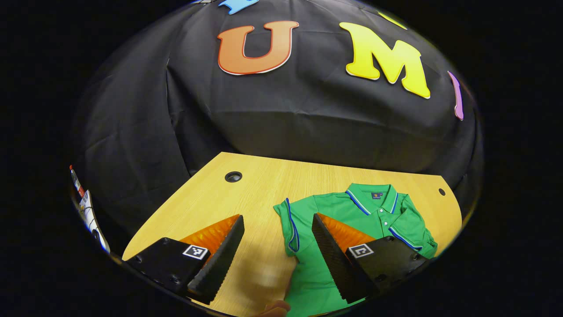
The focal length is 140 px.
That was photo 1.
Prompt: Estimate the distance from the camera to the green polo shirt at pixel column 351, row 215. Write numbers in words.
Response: ten inches

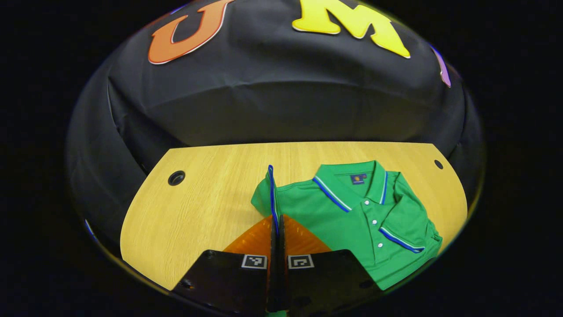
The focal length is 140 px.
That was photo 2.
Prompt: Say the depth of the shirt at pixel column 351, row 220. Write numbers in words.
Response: seven inches

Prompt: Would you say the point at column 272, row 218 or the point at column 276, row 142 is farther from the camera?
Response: the point at column 276, row 142

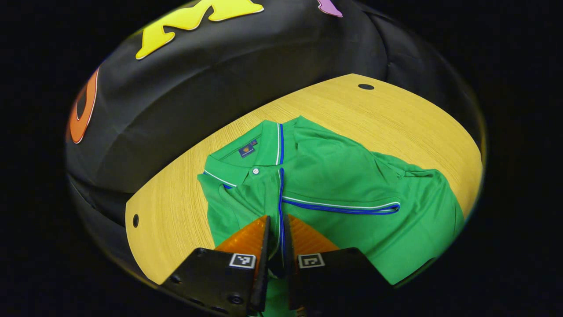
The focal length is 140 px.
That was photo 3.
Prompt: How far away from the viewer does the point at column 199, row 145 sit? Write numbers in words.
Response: twelve inches

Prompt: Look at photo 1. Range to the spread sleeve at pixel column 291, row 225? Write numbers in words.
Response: ten inches

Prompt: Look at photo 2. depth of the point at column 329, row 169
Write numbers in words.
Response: eleven inches

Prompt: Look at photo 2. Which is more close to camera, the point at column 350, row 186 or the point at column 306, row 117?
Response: the point at column 350, row 186

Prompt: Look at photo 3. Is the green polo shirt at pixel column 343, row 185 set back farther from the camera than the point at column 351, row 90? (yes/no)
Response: no

